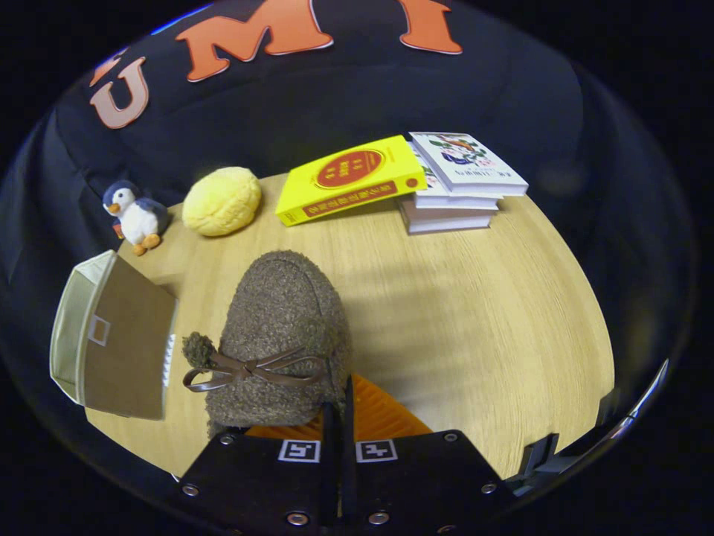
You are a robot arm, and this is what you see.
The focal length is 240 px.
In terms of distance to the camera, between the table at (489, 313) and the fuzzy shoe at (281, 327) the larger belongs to the table.
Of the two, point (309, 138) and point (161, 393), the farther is point (309, 138).
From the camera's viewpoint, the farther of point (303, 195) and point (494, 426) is point (303, 195).
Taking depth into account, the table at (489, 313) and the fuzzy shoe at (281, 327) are 28.6 cm apart.
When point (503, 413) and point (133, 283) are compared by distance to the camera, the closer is point (503, 413).
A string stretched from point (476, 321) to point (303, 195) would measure 35.8 cm.
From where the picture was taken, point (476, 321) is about 29.0 cm away.
